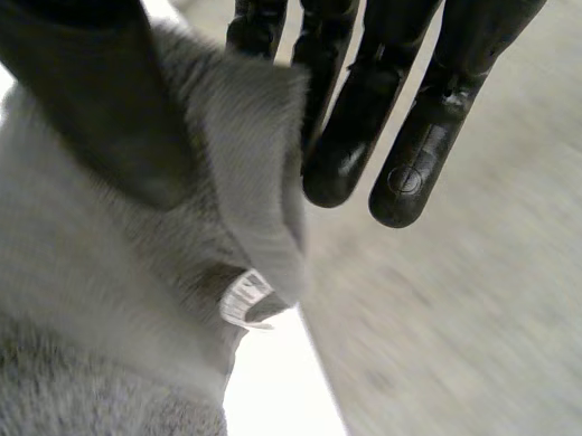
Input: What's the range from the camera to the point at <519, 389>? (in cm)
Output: 51.7 centimetres.
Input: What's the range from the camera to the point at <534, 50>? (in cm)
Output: 57.4 centimetres.
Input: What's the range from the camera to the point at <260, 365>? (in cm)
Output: 48.8 centimetres.
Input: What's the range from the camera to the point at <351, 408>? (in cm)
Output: 59.4 centimetres.
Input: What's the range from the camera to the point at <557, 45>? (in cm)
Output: 56.2 centimetres.
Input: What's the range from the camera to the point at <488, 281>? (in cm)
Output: 55.1 centimetres.
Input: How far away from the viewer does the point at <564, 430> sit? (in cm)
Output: 49.3 centimetres.
